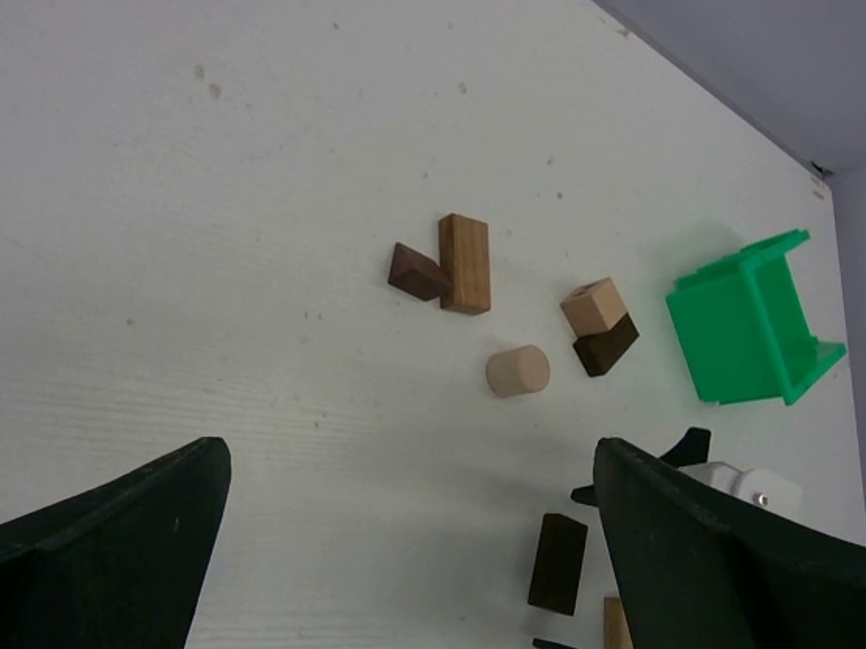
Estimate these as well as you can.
Q1. Reading the picture upward from its lower edge, which comes last, the tan cube at x=593, y=308 or the small dark block at x=556, y=581?
A1. The tan cube.

Q2. Would the centre of the photo get closer to the tan cube at x=593, y=308 if the tan cube at x=593, y=308 were nudged slightly leftward?
A2. Yes.

Q3. Swiping the small dark block at x=556, y=581 away from the gripper: left or right, from the camera's view?
A3. Right.

